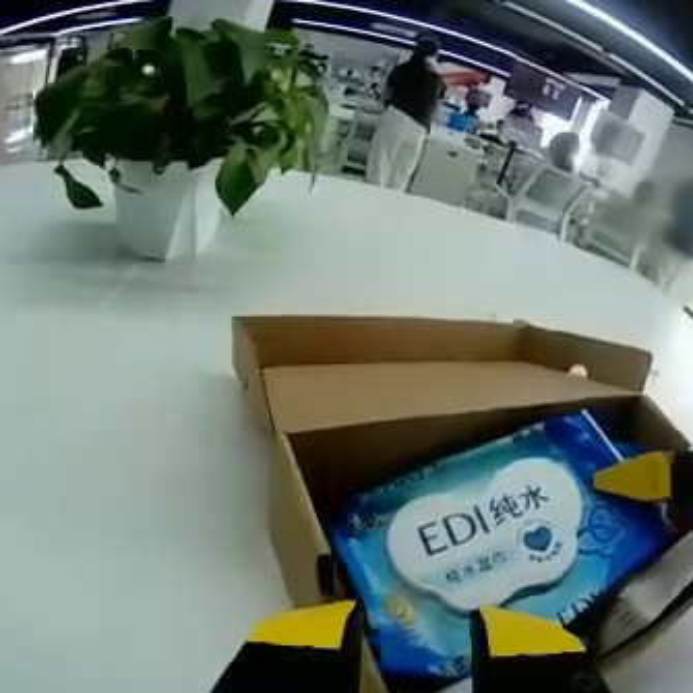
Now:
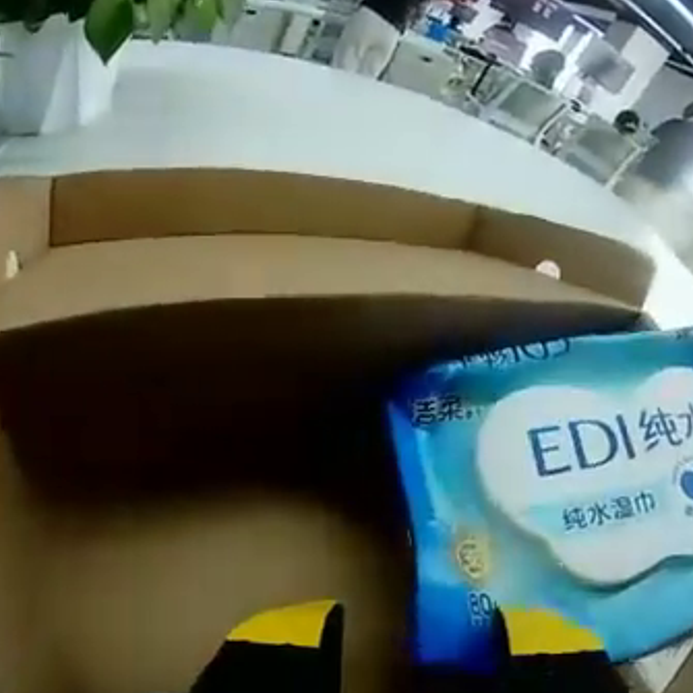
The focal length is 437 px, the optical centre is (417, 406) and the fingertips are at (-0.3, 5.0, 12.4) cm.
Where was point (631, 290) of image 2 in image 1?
[633, 377]
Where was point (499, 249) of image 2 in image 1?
[542, 359]
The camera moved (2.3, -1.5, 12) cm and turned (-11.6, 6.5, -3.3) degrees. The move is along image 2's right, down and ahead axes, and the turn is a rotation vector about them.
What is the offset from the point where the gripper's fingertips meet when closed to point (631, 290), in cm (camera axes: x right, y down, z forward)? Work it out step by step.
Same point in image 1: (633, 377)
Lens distortion: too large to triangulate
Depth ≈ 23.0 cm
Right of the camera ≈ 12.7 cm
Down from the camera ≈ -6.9 cm
From the fingertips = (right, down, depth) - fingertips = (12.7, -6.9, 23.0) - (-0.3, 5.0, 12.4) = (13.0, -11.9, 10.6) cm
Is that point where the fingertips would close? no
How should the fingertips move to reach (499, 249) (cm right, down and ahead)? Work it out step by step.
Same point in image 1: (542, 359)
Lens distortion: too large to triangulate
Depth ≈ 30.1 cm
Right of the camera ≈ 6.0 cm
Down from the camera ≈ -11.5 cm
From the fingertips = (right, down, depth) - fingertips = (6.0, -11.5, 30.1) - (-0.3, 5.0, 12.4) = (6.3, -16.5, 17.7) cm
Is that point where the fingertips would close? no
